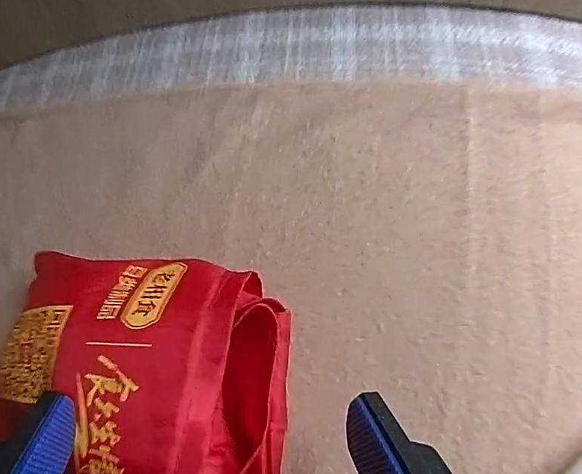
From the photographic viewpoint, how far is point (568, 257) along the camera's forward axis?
164 millimetres

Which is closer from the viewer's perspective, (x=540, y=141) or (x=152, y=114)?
(x=540, y=141)

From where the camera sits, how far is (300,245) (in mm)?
193

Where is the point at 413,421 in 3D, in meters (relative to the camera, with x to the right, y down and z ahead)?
(0.048, 0.067, 0.158)

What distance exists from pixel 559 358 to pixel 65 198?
0.253 meters

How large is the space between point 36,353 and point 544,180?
216mm

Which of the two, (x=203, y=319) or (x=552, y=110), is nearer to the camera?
(x=203, y=319)

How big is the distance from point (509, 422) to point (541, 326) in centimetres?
3.8

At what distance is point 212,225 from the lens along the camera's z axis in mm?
206

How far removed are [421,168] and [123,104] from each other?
16.9 cm

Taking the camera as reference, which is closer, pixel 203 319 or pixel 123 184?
pixel 203 319

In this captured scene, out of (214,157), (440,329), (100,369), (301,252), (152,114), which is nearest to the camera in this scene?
(100,369)

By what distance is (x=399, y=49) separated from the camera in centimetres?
21.7

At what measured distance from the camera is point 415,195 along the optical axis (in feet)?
0.619

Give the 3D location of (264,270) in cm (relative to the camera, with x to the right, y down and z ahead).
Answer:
(-1.1, 1.4, 19.3)

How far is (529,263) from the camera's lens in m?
0.167

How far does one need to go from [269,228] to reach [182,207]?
0.045 meters

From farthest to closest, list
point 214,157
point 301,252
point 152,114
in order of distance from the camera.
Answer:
point 152,114 > point 214,157 > point 301,252

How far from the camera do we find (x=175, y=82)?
0.802 ft

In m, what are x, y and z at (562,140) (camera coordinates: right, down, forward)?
(0.124, -0.045, 0.181)

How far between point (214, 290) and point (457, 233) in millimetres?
99

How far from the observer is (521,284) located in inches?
6.52

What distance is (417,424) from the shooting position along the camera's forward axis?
15.8cm
